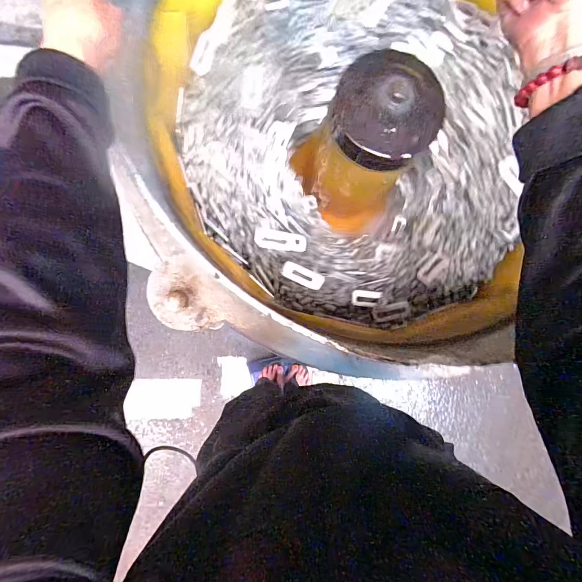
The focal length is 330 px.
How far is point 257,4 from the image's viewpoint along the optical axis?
20.96 inches

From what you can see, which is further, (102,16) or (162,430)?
(162,430)

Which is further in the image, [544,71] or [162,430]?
[162,430]

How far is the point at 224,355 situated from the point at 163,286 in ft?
3.85

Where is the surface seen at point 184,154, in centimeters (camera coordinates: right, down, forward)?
(-17.2, -22.0, 53.2)

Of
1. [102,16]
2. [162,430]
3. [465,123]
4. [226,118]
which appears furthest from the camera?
[162,430]

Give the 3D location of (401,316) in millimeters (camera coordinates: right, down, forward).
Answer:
(183, 42, 546)

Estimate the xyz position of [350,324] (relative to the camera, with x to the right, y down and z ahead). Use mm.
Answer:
(90, 50, 501)

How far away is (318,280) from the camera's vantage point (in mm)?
544

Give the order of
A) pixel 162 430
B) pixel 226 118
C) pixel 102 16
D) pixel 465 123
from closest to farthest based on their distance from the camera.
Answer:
pixel 102 16
pixel 226 118
pixel 465 123
pixel 162 430

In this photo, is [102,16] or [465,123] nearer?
[102,16]

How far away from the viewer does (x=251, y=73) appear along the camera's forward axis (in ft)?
1.78

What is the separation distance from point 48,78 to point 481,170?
64.1cm

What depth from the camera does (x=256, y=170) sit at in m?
0.57

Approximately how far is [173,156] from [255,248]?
0.18 metres

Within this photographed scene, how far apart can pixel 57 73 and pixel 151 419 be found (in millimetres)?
1516

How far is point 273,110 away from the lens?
0.58m

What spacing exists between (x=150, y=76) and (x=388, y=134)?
337mm

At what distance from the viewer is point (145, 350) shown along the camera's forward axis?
1481mm

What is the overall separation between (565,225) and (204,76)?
0.54 meters

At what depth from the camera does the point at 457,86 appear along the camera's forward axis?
0.61 meters

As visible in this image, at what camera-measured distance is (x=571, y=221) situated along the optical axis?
26.4 centimetres

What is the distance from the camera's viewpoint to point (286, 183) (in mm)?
659
